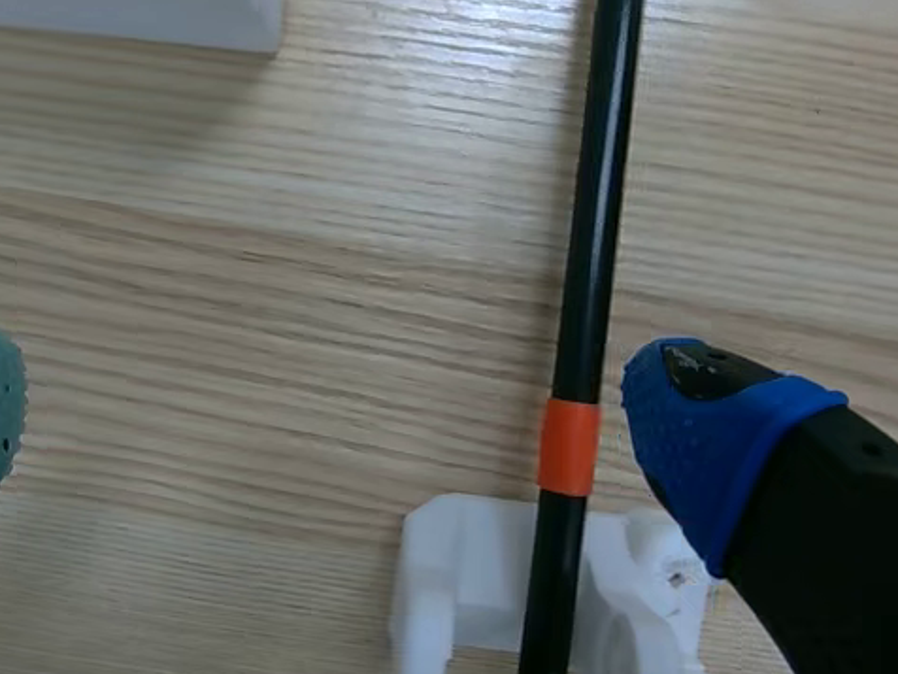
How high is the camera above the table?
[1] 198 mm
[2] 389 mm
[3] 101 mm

[1]

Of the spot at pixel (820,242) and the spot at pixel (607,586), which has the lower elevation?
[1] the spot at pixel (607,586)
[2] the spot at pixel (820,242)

[2]

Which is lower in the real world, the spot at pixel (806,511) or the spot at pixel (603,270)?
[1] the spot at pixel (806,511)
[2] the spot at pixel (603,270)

[2]

